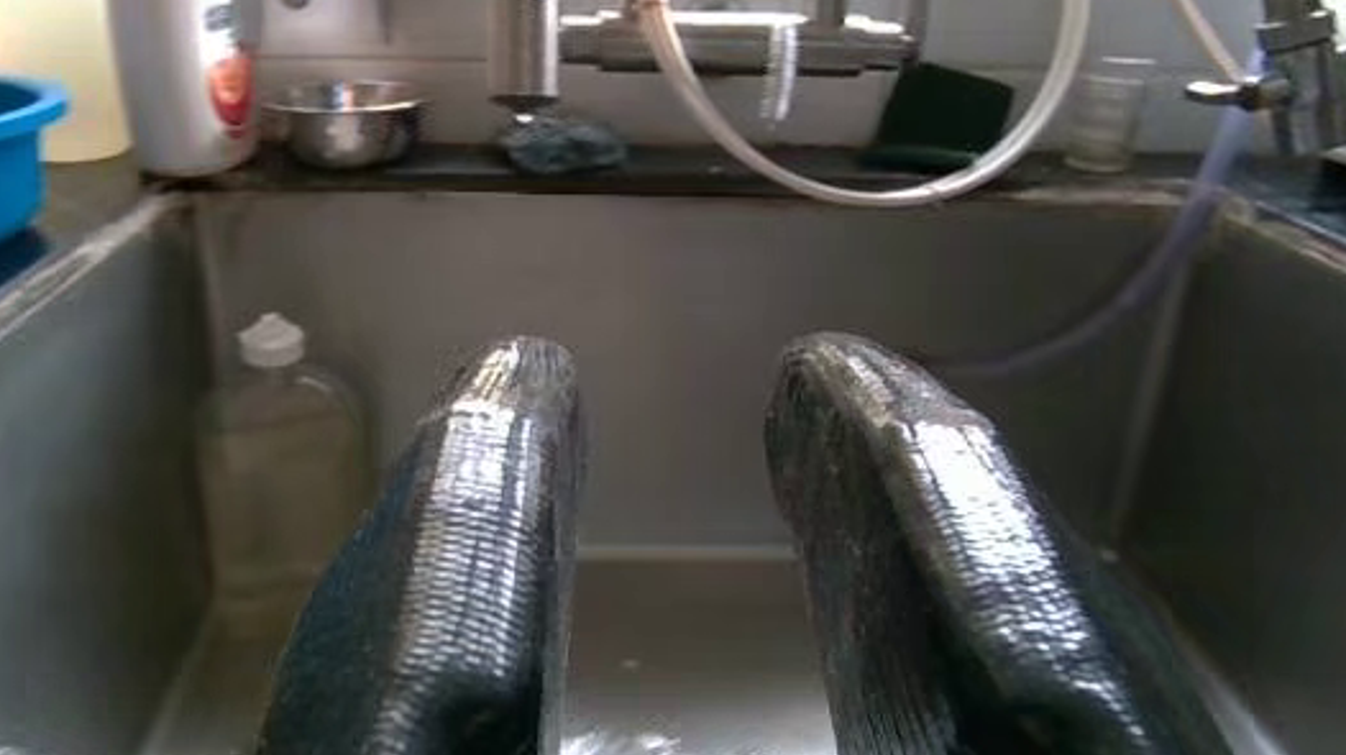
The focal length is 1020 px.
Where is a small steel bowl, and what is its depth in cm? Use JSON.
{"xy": [339, 124], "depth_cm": 51.2}
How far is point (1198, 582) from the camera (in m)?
0.525
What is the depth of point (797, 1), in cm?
53.6
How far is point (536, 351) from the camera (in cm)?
9.0
